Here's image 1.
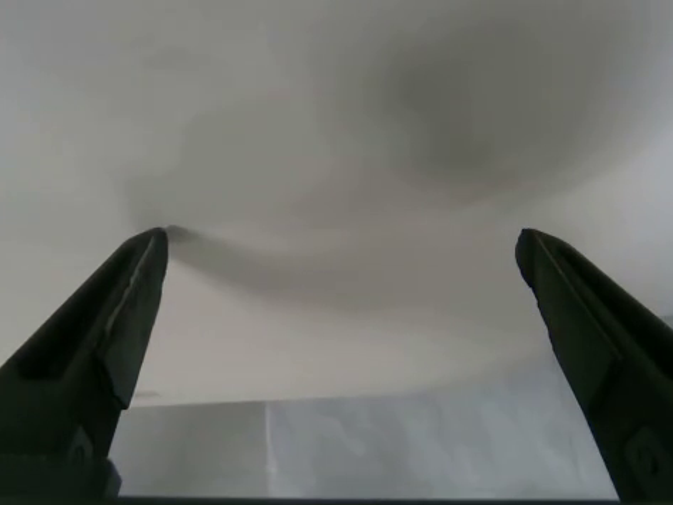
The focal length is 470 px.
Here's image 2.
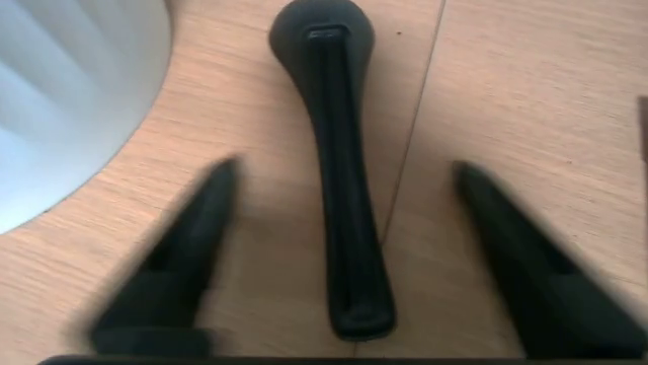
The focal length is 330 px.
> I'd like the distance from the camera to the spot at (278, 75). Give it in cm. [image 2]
14.1 centimeters
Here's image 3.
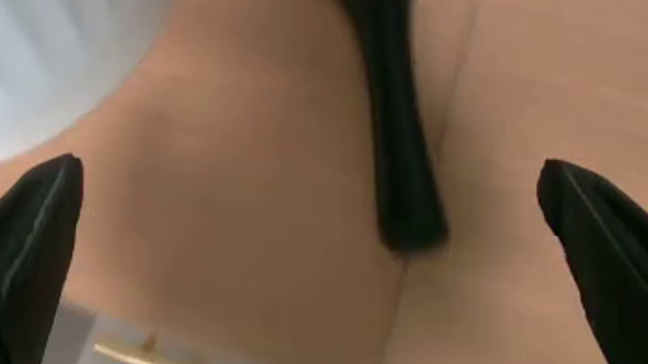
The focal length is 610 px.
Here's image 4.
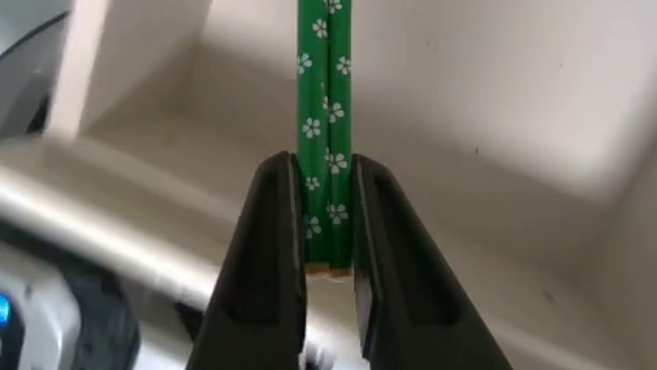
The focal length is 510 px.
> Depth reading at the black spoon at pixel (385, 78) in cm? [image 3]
20.4 centimeters
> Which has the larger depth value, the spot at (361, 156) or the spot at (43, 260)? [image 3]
the spot at (361, 156)
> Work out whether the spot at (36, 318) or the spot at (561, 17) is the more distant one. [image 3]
the spot at (561, 17)
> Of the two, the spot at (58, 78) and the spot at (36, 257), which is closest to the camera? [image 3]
the spot at (36, 257)
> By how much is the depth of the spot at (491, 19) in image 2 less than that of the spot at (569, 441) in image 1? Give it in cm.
41.2 centimeters
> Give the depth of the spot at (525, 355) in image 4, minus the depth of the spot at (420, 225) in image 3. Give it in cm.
5.4 centimeters
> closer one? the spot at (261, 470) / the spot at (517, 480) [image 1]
the spot at (517, 480)
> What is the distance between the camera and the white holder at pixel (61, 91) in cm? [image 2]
11.8 centimeters
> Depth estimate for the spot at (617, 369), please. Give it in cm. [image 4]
26.1 centimeters
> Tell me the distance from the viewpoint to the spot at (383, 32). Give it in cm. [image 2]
14.0 centimeters
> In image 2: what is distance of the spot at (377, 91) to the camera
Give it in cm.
13.6 centimeters
